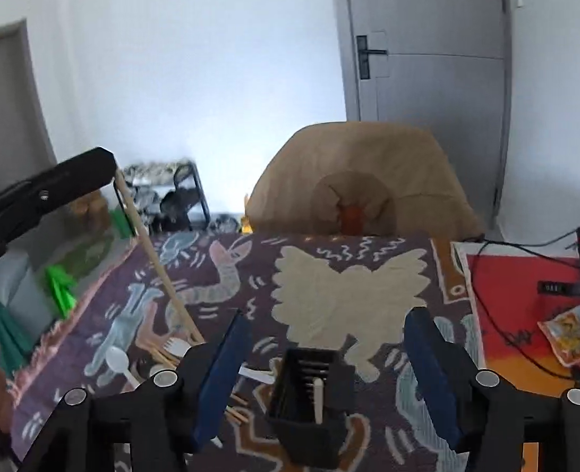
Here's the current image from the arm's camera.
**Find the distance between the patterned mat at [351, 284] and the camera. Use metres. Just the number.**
0.500

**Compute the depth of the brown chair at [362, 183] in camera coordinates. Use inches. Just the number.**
28.7

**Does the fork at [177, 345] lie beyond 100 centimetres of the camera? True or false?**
False.

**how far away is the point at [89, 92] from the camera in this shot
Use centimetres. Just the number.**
197.1

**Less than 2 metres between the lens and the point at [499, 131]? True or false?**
True.

